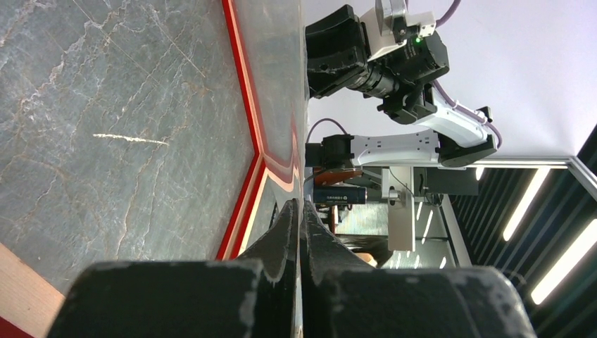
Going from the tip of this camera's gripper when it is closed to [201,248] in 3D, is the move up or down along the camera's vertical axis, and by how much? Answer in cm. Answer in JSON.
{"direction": "down", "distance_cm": 5.4}

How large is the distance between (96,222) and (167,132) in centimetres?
8.5

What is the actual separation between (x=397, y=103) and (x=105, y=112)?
1.277 feet

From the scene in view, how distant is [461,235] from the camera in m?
3.821

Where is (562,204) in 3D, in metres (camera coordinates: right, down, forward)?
(2.266, 0.298, 2.646)

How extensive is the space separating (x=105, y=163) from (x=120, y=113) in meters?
0.031

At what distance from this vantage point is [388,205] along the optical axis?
1.296m

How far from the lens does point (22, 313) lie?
0.405ft

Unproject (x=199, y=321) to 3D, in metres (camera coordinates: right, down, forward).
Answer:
(-0.010, 0.015, 0.030)

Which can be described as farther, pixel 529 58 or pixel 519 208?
pixel 519 208

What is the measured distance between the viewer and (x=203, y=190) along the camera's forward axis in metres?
0.282

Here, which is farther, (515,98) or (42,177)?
(515,98)

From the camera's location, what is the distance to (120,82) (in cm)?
17.7

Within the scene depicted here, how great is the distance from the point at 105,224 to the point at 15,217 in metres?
0.047

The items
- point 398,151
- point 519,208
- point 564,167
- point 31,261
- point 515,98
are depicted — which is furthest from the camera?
point 519,208

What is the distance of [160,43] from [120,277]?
223mm

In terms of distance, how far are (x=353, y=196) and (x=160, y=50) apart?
101.0 cm

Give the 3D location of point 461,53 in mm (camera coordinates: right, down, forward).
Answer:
(445, -331, 854)

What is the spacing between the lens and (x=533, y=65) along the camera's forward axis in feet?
2.797

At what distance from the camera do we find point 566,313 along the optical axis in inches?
99.36

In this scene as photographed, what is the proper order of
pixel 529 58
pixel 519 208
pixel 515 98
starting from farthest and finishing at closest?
pixel 519 208 > pixel 515 98 > pixel 529 58

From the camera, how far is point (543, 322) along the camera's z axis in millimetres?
2730

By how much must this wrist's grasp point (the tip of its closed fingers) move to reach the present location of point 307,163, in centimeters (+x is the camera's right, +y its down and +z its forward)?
(1.2, -3.7, 63.1)

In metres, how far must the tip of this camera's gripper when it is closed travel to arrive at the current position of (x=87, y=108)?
0.119

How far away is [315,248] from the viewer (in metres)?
0.088

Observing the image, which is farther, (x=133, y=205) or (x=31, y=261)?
(x=133, y=205)

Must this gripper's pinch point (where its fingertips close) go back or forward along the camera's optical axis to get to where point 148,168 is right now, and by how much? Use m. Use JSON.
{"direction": "forward", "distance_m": 0.054}
